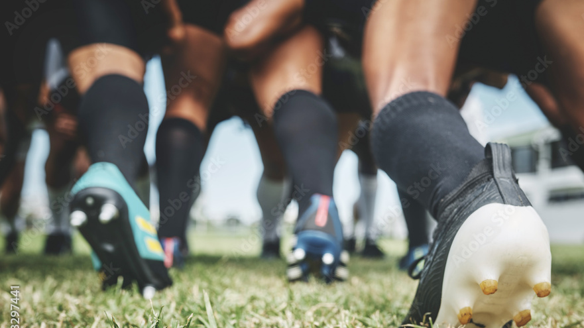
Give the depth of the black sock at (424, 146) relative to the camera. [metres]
Approx. 0.450 m.
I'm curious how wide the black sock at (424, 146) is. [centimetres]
Approx. 9.6 cm.
